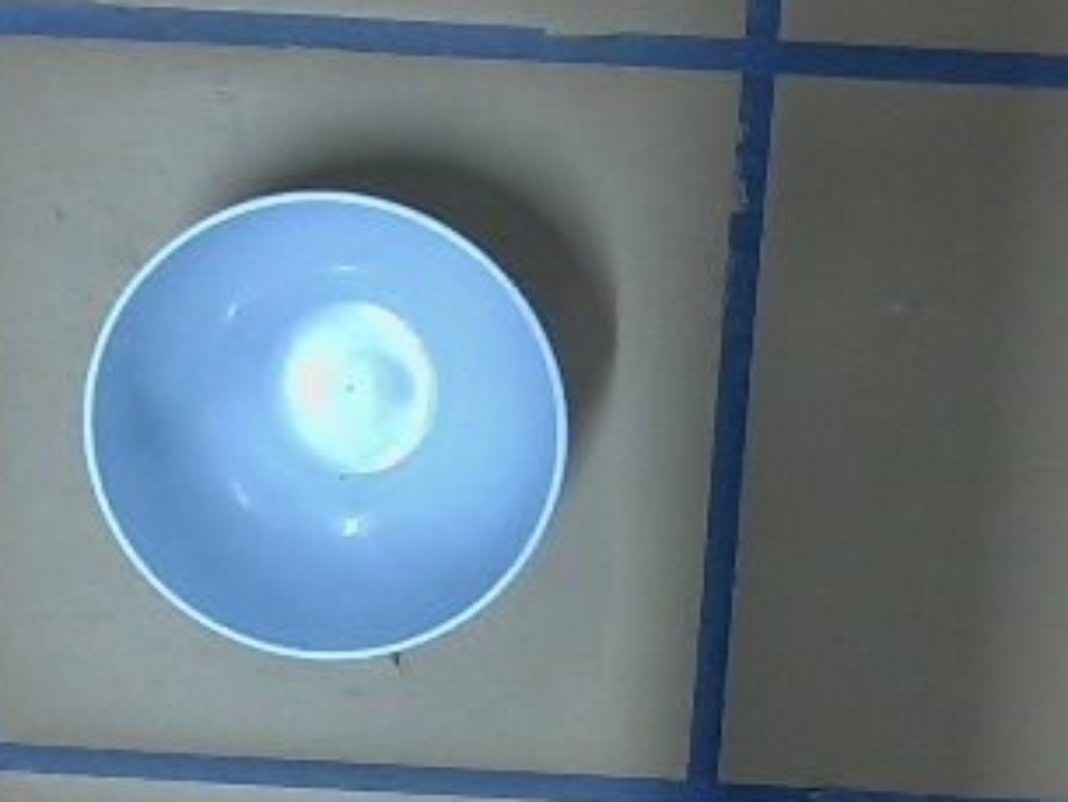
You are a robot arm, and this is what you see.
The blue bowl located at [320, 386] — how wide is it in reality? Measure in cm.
13.4

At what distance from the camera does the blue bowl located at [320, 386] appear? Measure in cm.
49.1

